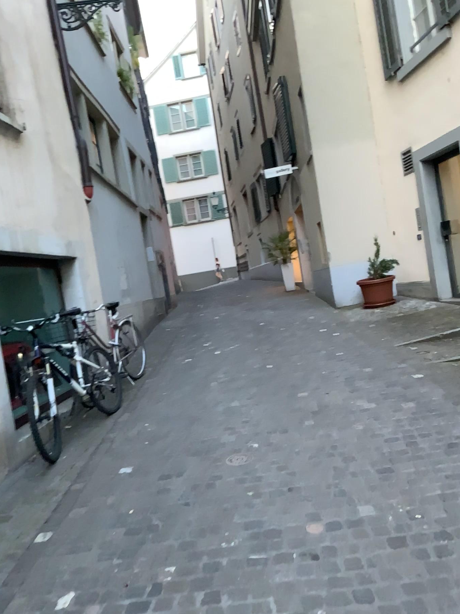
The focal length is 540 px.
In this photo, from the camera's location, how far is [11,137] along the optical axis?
176 inches

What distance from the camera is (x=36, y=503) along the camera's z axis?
3.27 metres

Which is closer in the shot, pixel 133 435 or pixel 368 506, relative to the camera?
pixel 368 506

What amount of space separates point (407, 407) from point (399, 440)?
613 mm

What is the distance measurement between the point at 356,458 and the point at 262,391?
1747mm

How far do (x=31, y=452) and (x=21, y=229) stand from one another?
181 centimetres

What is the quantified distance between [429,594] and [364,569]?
28 cm

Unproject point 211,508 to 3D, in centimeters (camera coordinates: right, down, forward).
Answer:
(-10, 108, 290)

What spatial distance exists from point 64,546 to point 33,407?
1.32 metres

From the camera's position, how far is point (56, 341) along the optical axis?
4.30 meters

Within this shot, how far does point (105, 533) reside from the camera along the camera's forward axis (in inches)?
110

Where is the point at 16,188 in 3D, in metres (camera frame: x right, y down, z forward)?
(-1.77, -0.98, 4.48)

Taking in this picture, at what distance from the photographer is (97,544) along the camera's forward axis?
271 centimetres

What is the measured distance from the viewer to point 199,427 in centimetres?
424

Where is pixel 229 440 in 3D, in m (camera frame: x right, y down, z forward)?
(0.00, 0.95, 3.87)

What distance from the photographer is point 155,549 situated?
2589 mm

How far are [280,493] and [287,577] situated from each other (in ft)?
2.38

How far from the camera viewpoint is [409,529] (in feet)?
8.07

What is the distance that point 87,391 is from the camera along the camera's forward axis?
4798mm
